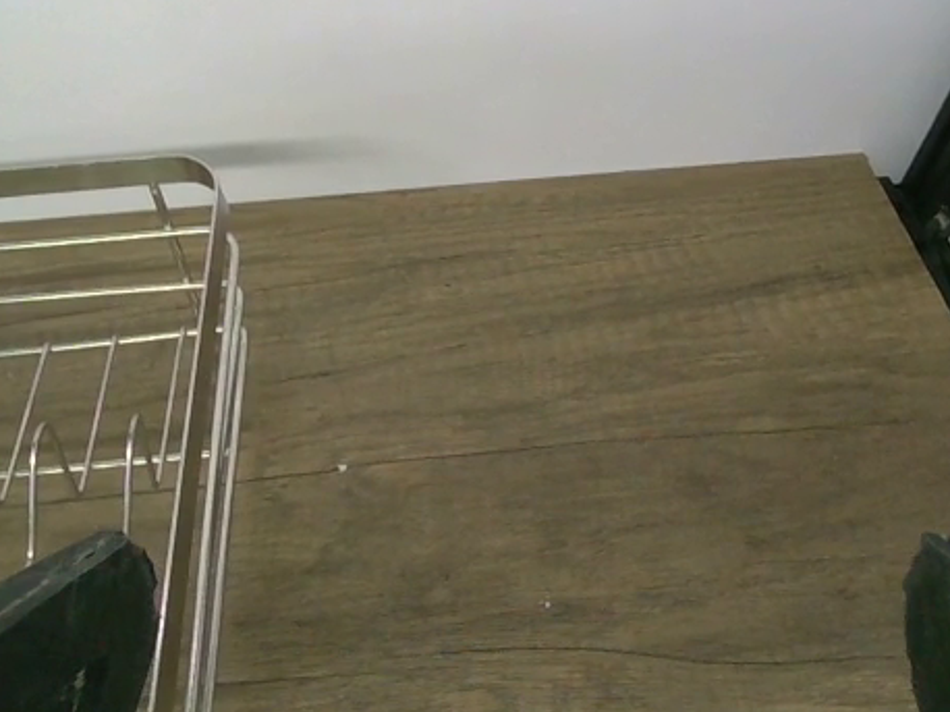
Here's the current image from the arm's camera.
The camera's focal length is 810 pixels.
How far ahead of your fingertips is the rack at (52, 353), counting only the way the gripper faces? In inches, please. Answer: 10.3 inches
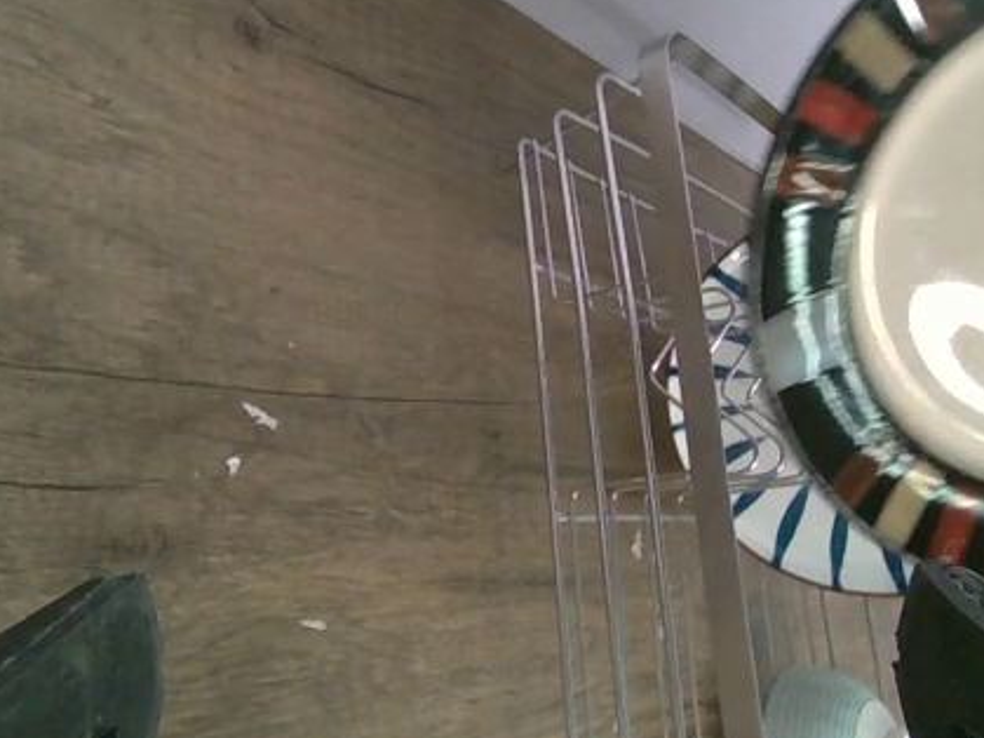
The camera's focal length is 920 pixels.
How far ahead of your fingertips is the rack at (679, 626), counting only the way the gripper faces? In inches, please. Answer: 11.4 inches
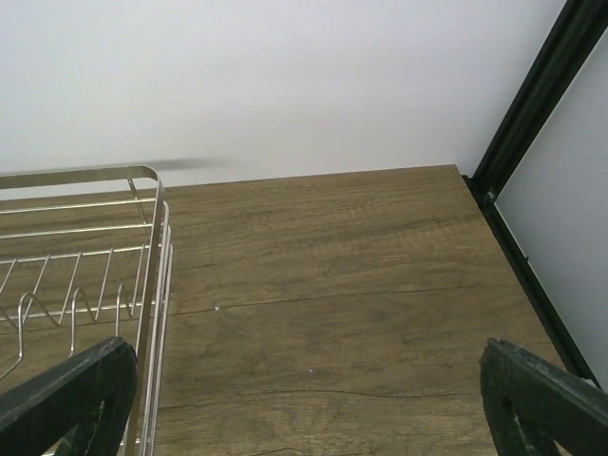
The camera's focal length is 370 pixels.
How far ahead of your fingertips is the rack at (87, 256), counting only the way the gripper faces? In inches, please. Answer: 10.2 inches
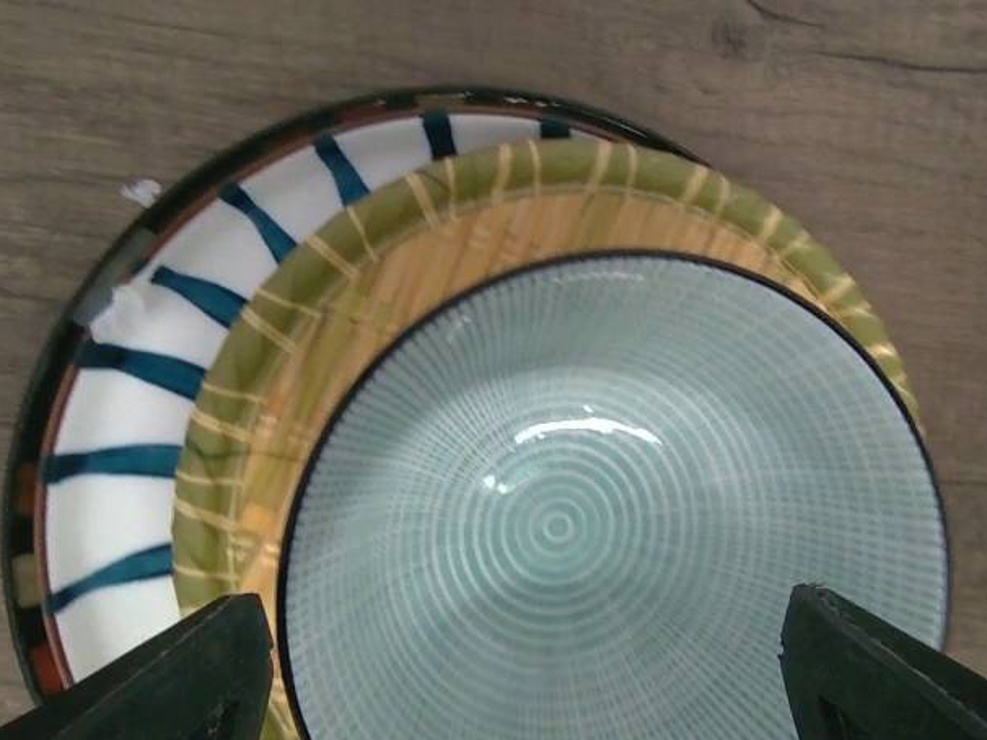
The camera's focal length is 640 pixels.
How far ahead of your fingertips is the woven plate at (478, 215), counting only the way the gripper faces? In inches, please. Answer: 3.0 inches
